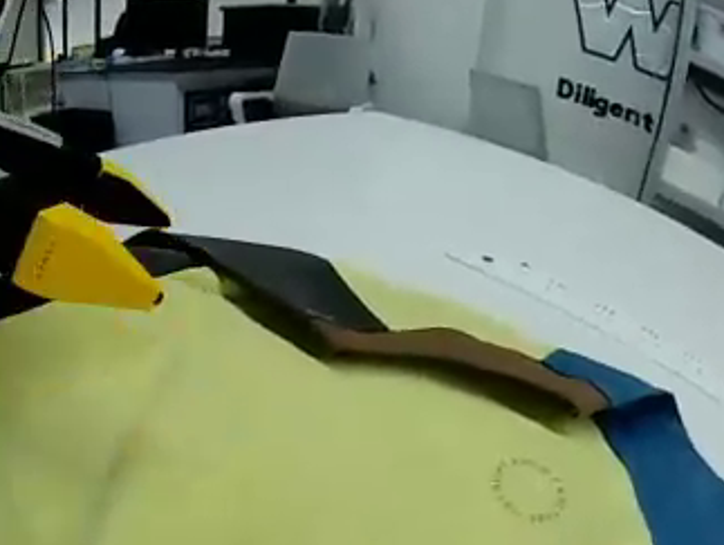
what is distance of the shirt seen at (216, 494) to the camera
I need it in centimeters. 14.4
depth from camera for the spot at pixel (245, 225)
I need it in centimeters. 35.8
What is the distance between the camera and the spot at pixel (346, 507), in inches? 5.9
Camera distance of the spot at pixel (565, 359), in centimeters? 22.5
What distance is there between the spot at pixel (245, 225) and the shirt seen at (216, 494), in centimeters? 24.5
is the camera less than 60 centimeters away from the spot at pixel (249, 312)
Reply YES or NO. YES
